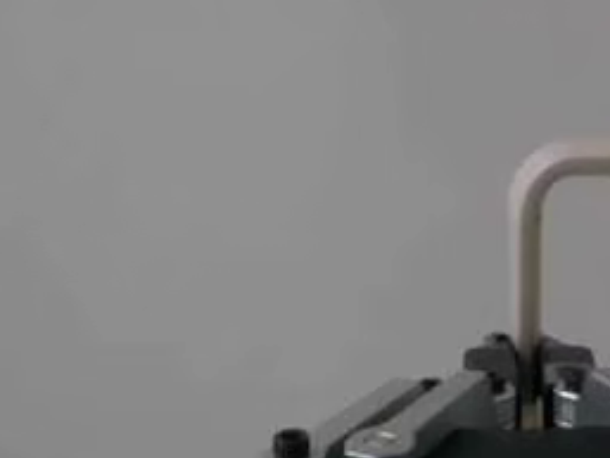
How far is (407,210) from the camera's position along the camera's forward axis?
56.8 centimetres

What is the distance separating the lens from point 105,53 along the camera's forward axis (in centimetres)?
58.4

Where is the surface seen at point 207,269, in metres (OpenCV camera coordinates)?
(-0.068, 0.029, 0.613)

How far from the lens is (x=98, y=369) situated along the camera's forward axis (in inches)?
25.74

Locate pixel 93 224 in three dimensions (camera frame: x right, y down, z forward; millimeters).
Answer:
(-149, -5, 622)

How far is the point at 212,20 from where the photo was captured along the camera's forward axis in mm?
562

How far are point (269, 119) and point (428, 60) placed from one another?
0.122 metres

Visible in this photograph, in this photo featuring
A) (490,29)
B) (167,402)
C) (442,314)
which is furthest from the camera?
(167,402)

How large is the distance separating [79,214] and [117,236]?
0.101 feet

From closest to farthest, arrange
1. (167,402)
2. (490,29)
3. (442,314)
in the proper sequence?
(490,29)
(442,314)
(167,402)

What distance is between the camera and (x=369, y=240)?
0.581 m

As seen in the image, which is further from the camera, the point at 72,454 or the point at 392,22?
the point at 72,454

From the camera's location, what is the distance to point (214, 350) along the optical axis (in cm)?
62.9

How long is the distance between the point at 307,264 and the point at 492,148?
16.2 cm

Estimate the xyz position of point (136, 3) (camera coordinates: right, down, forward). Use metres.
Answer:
(-0.114, -0.157, 0.570)

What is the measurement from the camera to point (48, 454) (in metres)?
0.683

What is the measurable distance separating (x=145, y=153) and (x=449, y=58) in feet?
0.753

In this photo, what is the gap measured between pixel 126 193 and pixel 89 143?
0.044 m

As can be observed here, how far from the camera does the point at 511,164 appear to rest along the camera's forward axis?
541 millimetres

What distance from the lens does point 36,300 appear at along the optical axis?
64.8cm

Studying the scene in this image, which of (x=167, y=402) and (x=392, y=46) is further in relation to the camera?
(x=167, y=402)

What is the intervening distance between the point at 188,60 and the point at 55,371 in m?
0.264
